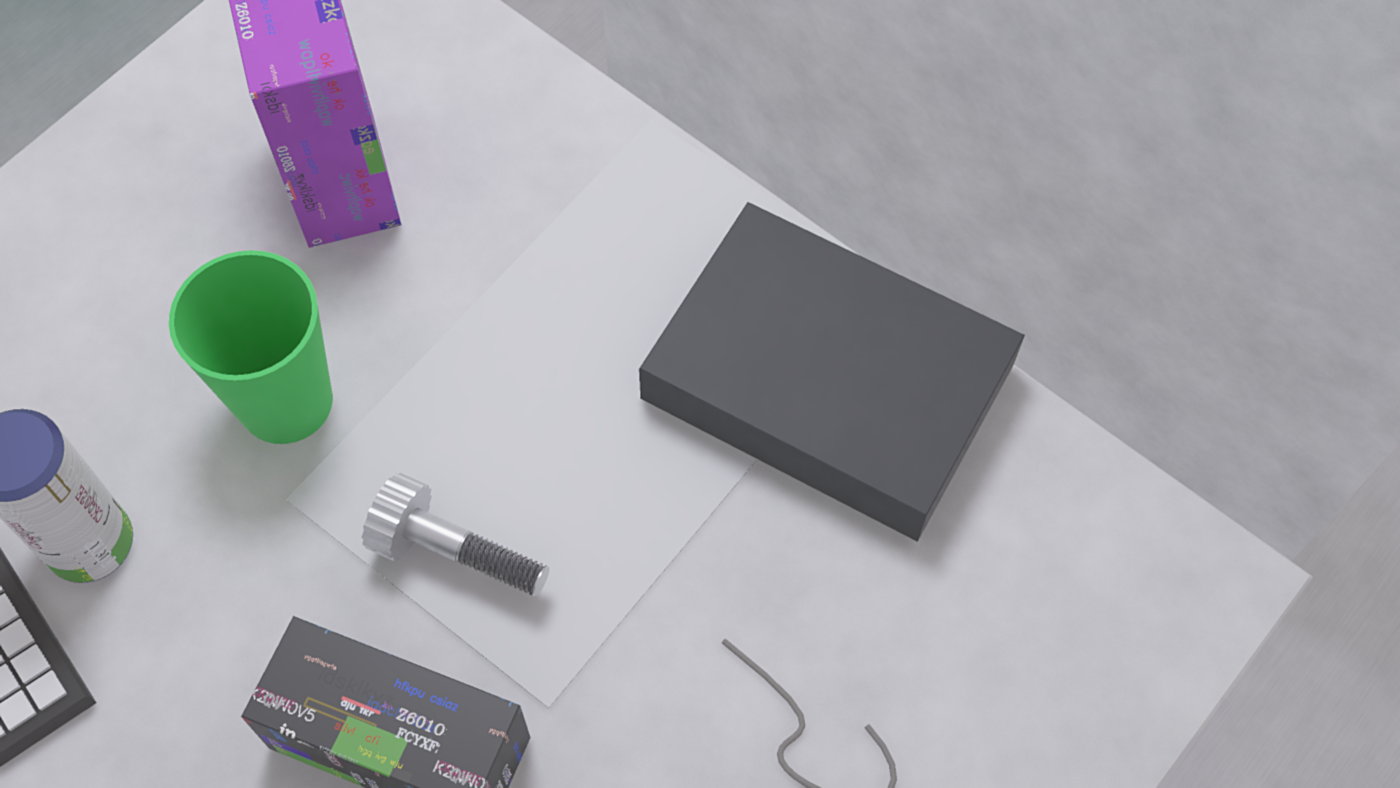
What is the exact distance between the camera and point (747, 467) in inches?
40.82

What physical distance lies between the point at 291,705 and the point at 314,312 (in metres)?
0.22

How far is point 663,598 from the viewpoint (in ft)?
3.29

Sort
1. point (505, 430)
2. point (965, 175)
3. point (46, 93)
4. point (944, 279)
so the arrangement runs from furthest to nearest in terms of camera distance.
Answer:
point (46, 93) > point (944, 279) > point (965, 175) > point (505, 430)

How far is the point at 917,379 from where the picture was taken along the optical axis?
3.333 ft

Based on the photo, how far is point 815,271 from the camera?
104.8cm

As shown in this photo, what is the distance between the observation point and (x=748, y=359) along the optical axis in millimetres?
1021

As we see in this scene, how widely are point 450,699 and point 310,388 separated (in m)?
0.21

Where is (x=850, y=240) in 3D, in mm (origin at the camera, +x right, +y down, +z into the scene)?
(149, -152, 1693)

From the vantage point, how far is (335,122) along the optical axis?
99.7 centimetres

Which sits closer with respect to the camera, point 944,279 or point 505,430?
point 505,430

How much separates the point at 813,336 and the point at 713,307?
63 millimetres

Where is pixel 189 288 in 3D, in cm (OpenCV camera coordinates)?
(-28.8, -5.9, 96.5)

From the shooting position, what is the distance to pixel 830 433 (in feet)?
3.28

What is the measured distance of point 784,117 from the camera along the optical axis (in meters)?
1.61

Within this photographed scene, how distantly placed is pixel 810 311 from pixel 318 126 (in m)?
0.31

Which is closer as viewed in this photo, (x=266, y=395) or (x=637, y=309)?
(x=266, y=395)
